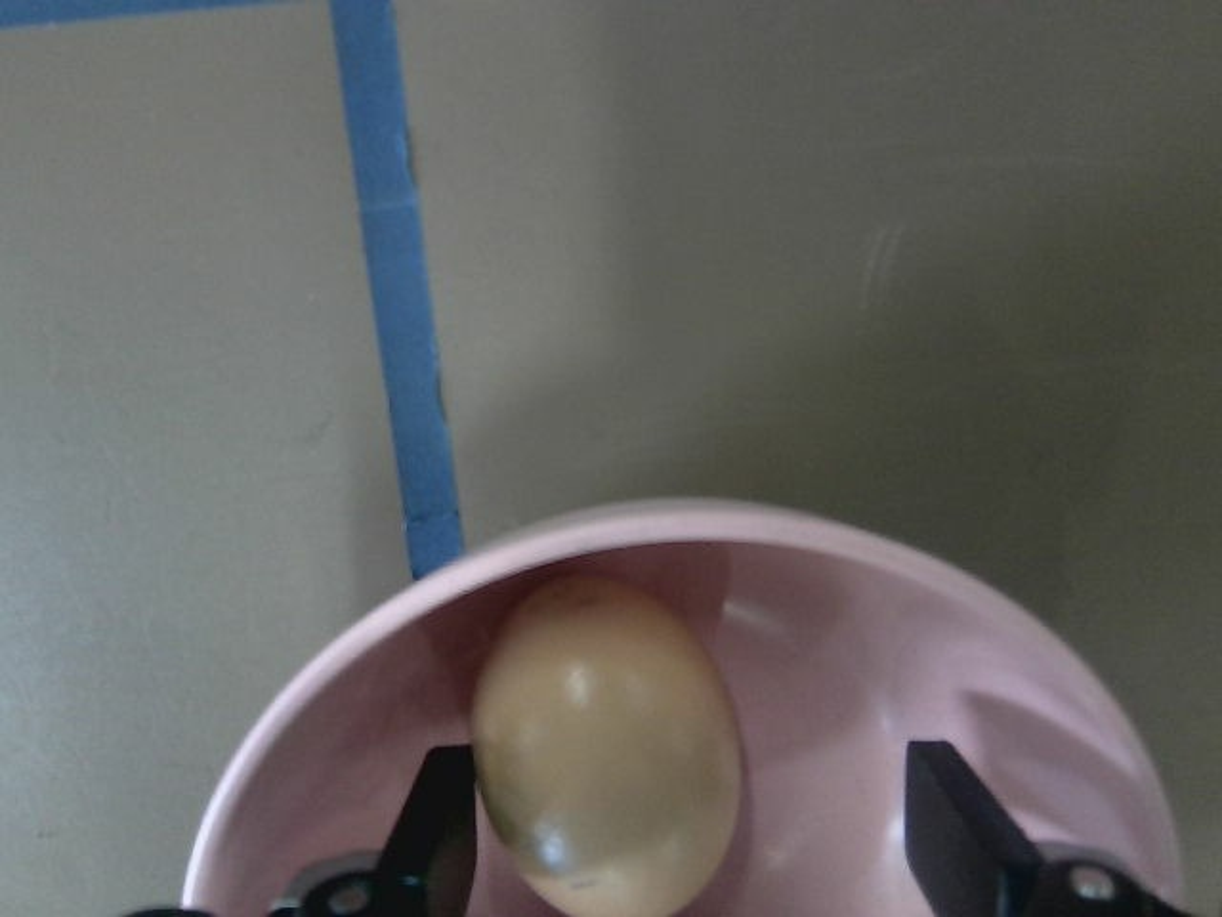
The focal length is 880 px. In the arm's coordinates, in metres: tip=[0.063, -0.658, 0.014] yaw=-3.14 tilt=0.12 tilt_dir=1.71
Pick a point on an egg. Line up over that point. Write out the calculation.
Egg: at (604, 726)
Spot straight below the gripper: (684, 778)
Gap right in the picture ≈ -0.015 m
Gap up in the picture ≈ 0.027 m
Picture right, in the arm's axes = (cos(yaw), sin(yaw)) = (cos(-3.14), sin(-3.14)) = (-1.000, -0.002)
Picture up, in the arm's axes = (-sin(yaw), cos(yaw)) = (0.002, -1.000)
Move = gap right × picture right + gap up × picture up = -0.015 × (-1.000, -0.002) + 0.027 × (0.002, -1.000) = (0.015, -0.027) m
Goal = tip + move = (0.063, -0.658) + (0.015, -0.027) = (0.078, -0.685) m
Distance to move = √(0.015² + (-0.027)²) = 0.031 m
Lined up before moving (within 0.02 m)? 0.031 ≥ 0.02, so no
